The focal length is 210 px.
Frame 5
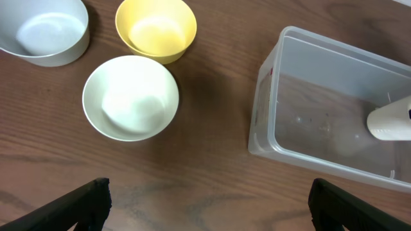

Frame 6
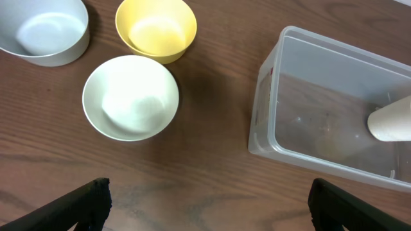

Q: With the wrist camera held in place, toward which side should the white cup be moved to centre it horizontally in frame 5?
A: right
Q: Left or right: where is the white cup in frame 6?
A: right
